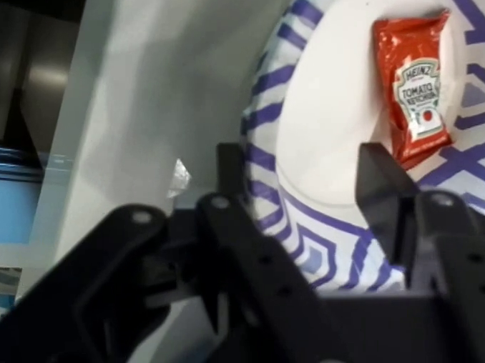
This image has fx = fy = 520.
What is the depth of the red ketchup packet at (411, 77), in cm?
22.3
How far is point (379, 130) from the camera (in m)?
0.221
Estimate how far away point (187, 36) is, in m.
0.185
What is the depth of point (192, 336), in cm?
21.5
